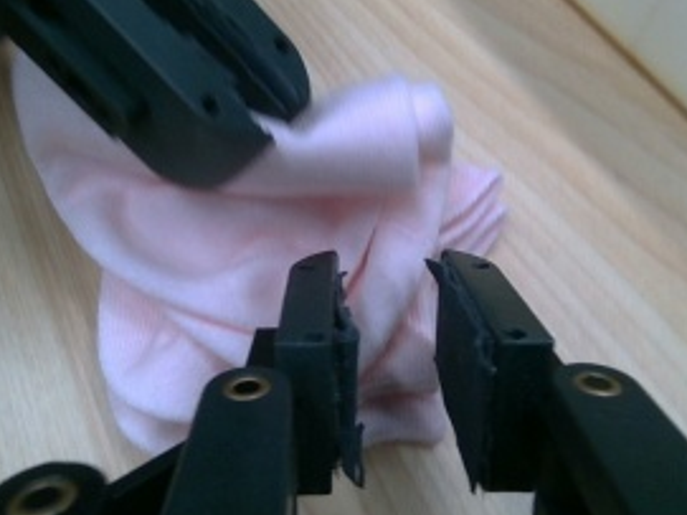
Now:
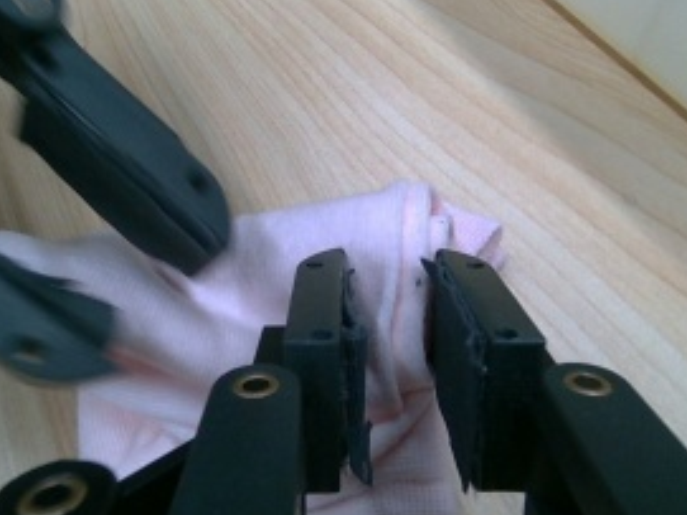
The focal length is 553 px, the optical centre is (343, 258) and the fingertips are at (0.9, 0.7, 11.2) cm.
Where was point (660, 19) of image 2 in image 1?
[659, 9]
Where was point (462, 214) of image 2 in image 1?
[463, 166]
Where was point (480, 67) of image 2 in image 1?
[486, 43]
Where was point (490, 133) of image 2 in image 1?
[494, 106]
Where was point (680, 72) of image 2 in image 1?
[673, 62]
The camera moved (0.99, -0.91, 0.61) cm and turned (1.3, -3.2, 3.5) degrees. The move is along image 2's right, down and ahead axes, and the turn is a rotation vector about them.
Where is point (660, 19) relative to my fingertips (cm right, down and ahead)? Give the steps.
In image 1: (659, 9)
Lens distortion: small
Corrected for the turn = (659, 9) rotated by (-1.3, 3.2, -3.5) degrees = (682, -4)
Disparity in y = -4 - 19 = -23 px
Pixels from centre = -4 - 258 = -262 px
Depth = (focal length × move down - pixels from centre × move ahead) / disparity = (553 × (-0.91) - (-262) × 0.61) / (-23) = (-503.23 - (-159.82)) / (-23) = -343.41 / (-23) = 14.9 cm
Right of the camera = (x - centre x) × depth / focal length = (660 - 343) × 14.9 / 553 = 8.5 cm
Down from the camera = (y - centre y) × depth / focal length = (19 - 258) × 14.9 / 553 = -6.4 cm
Offset = (right, down, depth) - fingertips = (8.5, -6.4, 14.9) - (0.9, 0.7, 11.2) = (7.6, -7.1, 3.7) cm
Between the fingers? no
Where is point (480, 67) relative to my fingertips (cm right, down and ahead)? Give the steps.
In image 1: (486, 43)
Lens distortion: small
Corrected for the turn = (486, 43) rotated by (-1.3, 3.2, -3.5) degrees = (505, 45)
Disparity in x = 505 - 480 = 25 px
Pixels from centre = 505 - 343 = 162 px
Depth = (focal length × move right - pixels from centre × move ahead) / disparity = (553 × 0.99 - 162 × 0.61) / 25 = (547.47 - 98.82) / 25 = 448.65 / 25 = 17.9 cm
Right of the camera = (x - centre x) × depth / focal length = (480 - 343) × 17.9 / 553 = 4.4 cm
Down from the camera = (y - centre y) × depth / focal length = (67 - 258) × 17.9 / 553 = -6.2 cm
Offset = (right, down, depth) - fingertips = (4.4, -6.2, 17.9) - (0.9, 0.7, 11.2) = (3.5, -6.9, 6.7) cm
Between the fingers? no
